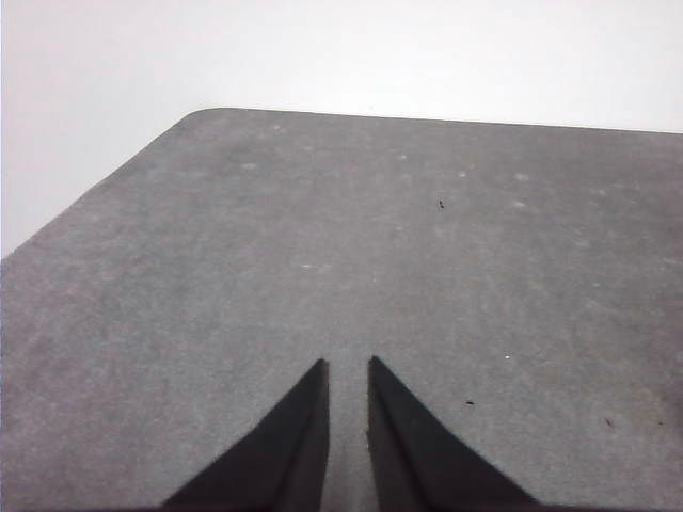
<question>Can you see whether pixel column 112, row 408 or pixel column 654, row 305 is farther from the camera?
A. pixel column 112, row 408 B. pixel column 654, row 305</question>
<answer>B</answer>
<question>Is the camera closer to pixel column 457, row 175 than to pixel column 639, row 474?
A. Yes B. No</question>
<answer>B</answer>
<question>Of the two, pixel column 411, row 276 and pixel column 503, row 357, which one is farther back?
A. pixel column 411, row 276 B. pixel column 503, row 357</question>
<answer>A</answer>
